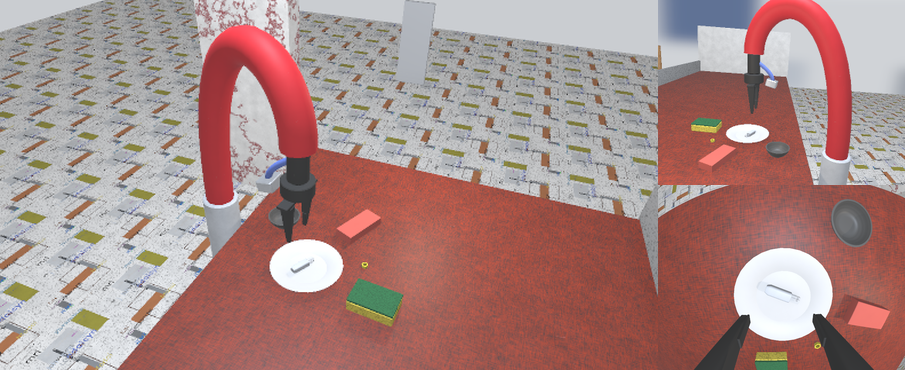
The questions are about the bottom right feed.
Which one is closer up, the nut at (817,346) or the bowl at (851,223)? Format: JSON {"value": "bowl"}
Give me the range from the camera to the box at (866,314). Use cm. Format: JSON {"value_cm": 20}
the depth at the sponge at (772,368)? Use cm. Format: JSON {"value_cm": 21}
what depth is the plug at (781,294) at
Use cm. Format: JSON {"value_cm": 19}
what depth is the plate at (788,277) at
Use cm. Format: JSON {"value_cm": 20}
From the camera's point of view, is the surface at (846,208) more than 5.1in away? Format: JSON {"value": true}
